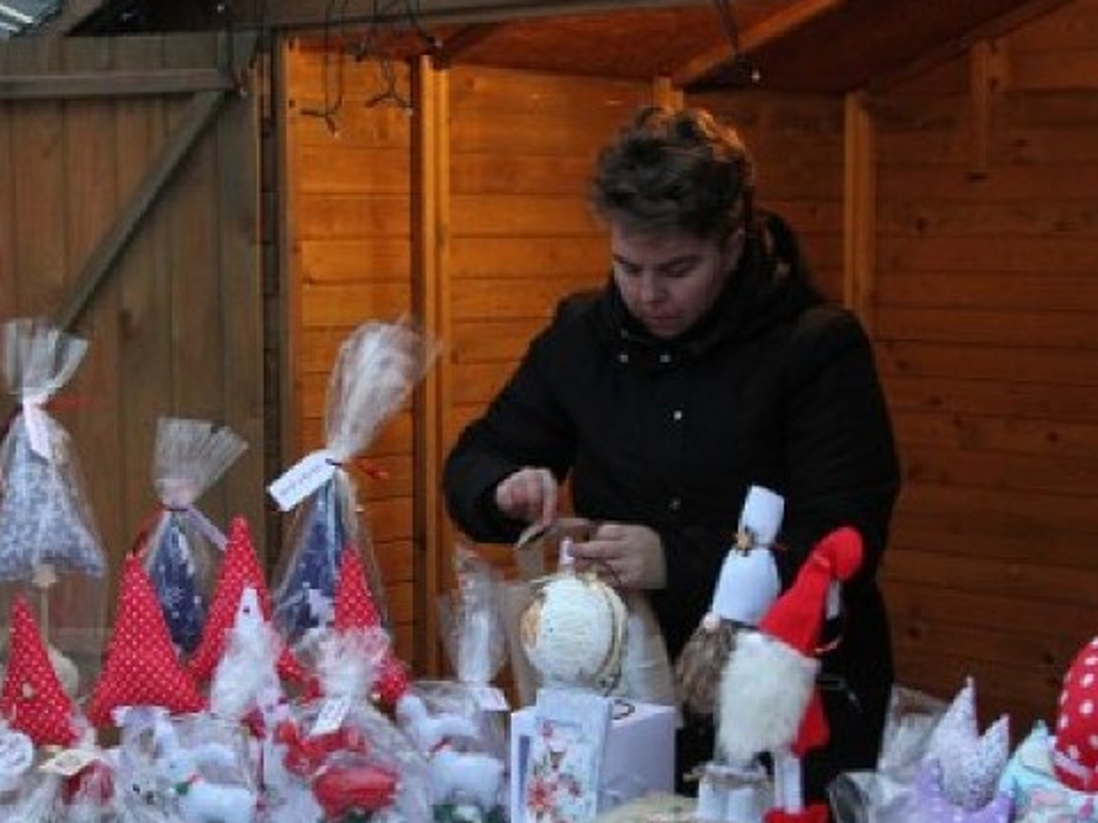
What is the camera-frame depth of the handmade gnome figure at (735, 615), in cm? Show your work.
Opposite edges: (781, 497), (692, 715)
Real size parallel to the image plane: about 30.0 cm
Size in the image = sqrt((781 - 692)^2 + (715 - 497)^2) = 235 px
Focal length: about 2000 px
Distance from the camera = focal length * real size / size in the image = 2000 * 30.0 / 235 = 255.3 cm
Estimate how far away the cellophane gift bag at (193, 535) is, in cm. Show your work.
Opposite edges: (225, 425), (176, 648)
Real size parallel to the image plane: about 36.4 cm
Size in the image = sqrt((225 - 176)^2 + (648 - 425)^2) = 228 px
Distance from the camera = focal length * real size / size in the image = 2000 * 36.4 / 228 = 319.3 cm
